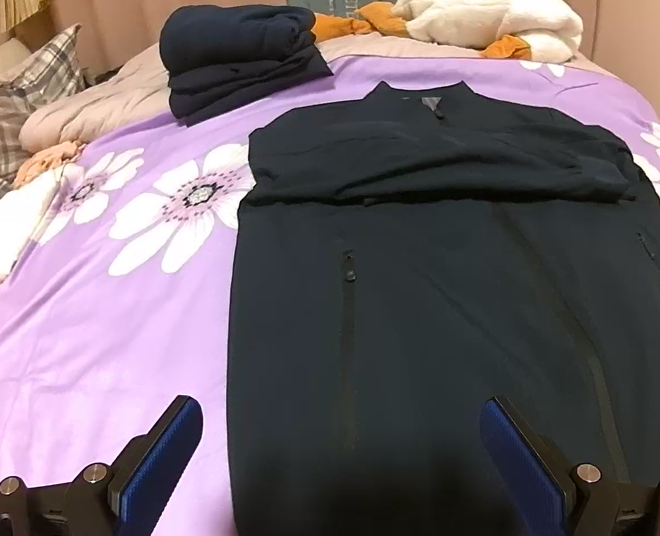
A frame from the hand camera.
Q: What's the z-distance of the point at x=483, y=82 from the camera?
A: Around 24.0 in.
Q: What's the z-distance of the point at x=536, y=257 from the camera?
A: Around 10.8 in.
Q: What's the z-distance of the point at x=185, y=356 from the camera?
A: Around 10.0 in.
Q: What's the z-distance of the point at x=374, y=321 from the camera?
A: Around 9.9 in.
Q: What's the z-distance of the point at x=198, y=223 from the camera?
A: Around 14.8 in.
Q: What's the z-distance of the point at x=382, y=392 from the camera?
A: Around 8.3 in.
